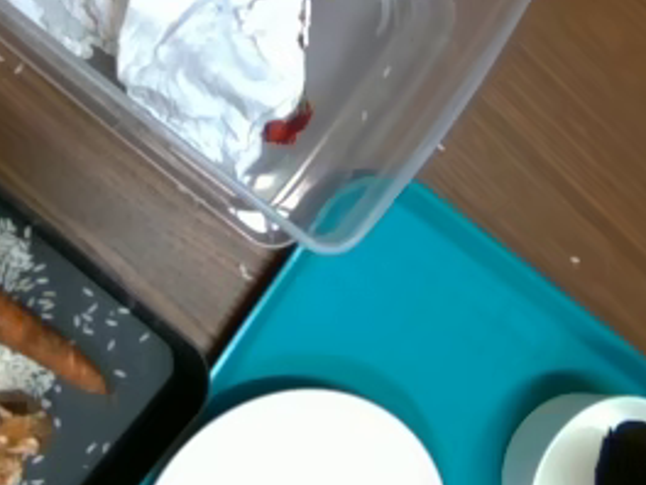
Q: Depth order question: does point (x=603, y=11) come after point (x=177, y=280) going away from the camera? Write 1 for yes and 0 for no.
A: 1
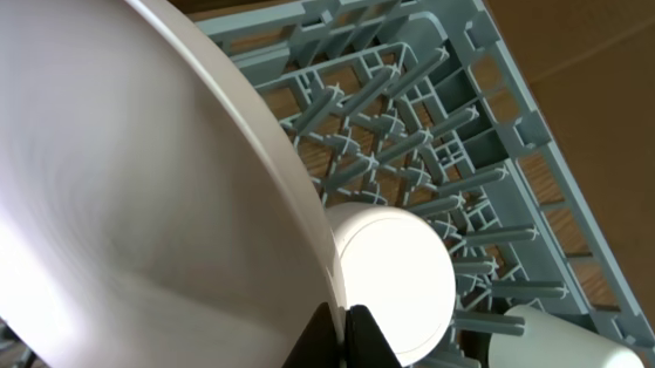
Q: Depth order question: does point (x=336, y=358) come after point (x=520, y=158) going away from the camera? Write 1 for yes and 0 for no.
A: 0
